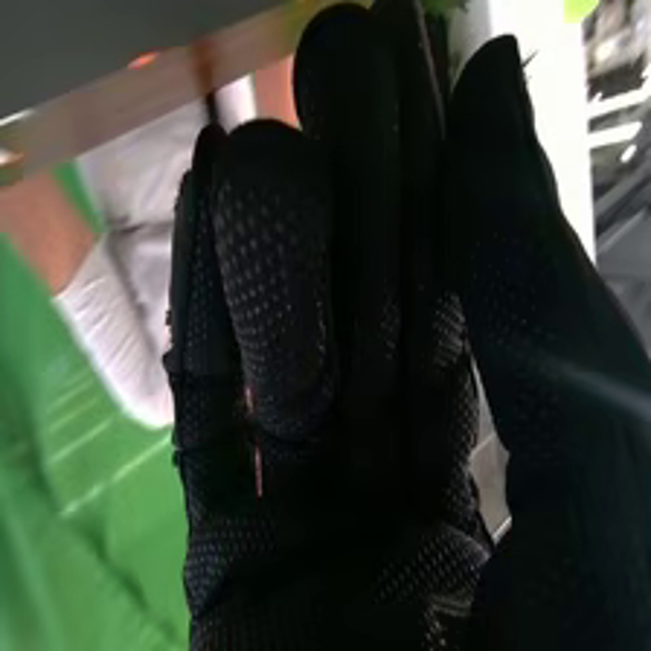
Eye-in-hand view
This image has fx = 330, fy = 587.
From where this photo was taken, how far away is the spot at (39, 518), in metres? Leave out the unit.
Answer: 0.991
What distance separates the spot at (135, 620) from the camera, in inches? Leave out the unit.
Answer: 44.3
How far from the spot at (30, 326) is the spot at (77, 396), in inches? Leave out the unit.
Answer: 6.3
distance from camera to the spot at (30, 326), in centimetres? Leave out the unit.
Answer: 93.6
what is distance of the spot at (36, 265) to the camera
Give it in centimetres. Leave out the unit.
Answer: 55.3
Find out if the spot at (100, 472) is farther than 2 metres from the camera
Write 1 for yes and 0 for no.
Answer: 0
